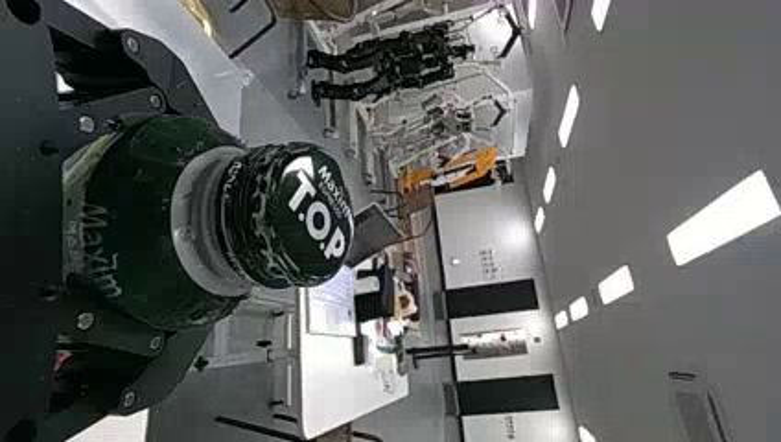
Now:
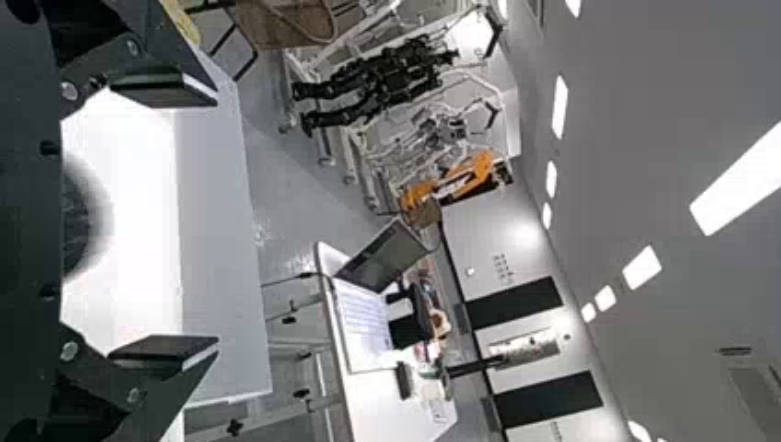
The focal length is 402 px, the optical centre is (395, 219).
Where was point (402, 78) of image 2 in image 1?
[416, 63]
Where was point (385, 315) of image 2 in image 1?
[353, 289]
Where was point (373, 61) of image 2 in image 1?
[389, 42]
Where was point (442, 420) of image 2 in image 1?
[392, 391]
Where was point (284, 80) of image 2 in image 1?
[301, 46]
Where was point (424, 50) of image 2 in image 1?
[441, 40]
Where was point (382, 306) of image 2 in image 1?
[351, 280]
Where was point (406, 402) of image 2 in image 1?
[358, 368]
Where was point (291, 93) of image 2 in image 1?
[306, 60]
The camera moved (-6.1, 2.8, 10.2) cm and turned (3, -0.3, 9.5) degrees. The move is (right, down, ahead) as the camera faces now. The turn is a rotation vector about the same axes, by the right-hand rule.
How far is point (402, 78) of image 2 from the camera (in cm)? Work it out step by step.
Match in image 1: (416, 63)
Lens distortion: small
Corrected for the turn = (416, 63) rotated by (-3, 0.3, -9.5) degrees = (394, 85)
Shift in x = 394 - 402 = -8 px, too small to triangulate
Depth ≈ 304.1 cm
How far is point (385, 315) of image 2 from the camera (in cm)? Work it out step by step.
Match in image 1: (353, 289)
Lens distortion: small
Corrected for the turn = (353, 289) rotated by (-3, 0.3, -9.5) degrees = (369, 317)
Shift in x = 369 - 385 = -16 px
Pixels from centre = 369 - 395 = -26 px
Depth = (focal length * move right - pixels from centre * move ahead) / shift = (402 * (-6.1) - (-26) * 10.2) / (-16) = (-2452.2 - (-265.2)) / (-16) = -2187 / (-16) = 136.7 cm
